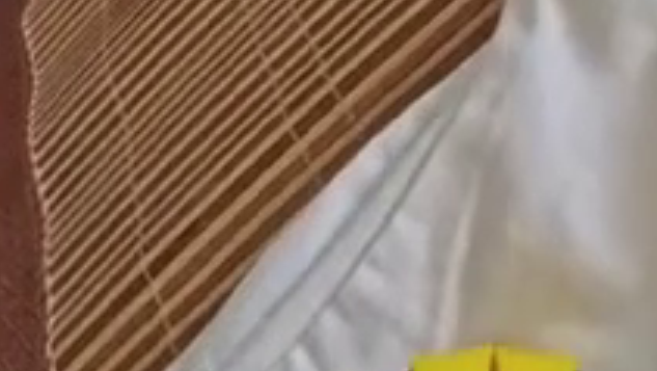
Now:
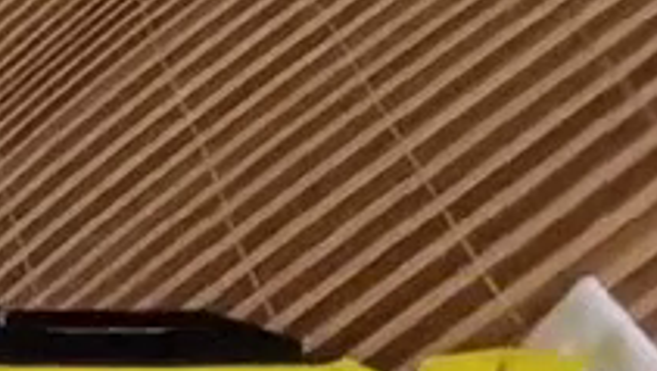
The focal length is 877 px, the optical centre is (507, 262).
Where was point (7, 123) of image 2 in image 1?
out of view
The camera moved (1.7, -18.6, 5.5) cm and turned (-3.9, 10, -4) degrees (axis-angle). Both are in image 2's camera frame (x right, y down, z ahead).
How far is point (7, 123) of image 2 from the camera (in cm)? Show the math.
In image 1: out of view, so can't triangulate
Depth by eye ~ 36.6 cm
